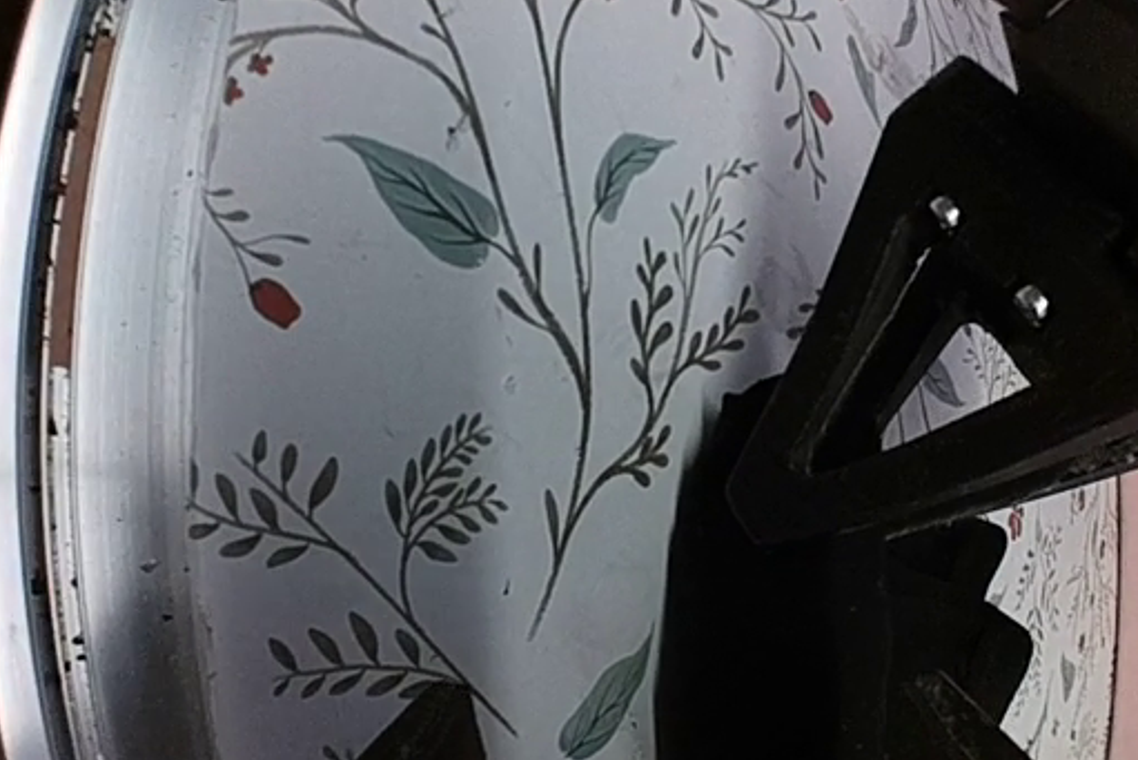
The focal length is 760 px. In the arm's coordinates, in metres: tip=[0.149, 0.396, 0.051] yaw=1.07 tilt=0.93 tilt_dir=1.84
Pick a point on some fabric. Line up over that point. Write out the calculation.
Fabric: pixel (575, 54)
Spot straight below the gripper: (519, 653)
Offset right in the picture ≈ 0.012 m
Offset up in the picture ≈ 0.116 m
Picture right, in the arm's axes = (cos(yaw), sin(yaw)) = (cos(1.07), sin(1.07)) = (0.480, 0.877)
Picture up, in the arm's axes = (-sin(yaw), cos(yaw)) = (-0.877, 0.480)
Move = offset right · picture right + offset up · picture up = 0.012 · (0.480, 0.877) + 0.116 · (-0.877, 0.480) = (-0.096, 0.066) m
New position = tip + move = (0.149, 0.396) + (-0.096, 0.066) = (0.053, 0.462) m
Length of the move = √((-0.096)² + 0.066²) = 0.116 m
Already lined up (within 0.02 m)? 0.116 ≥ 0.02, so no
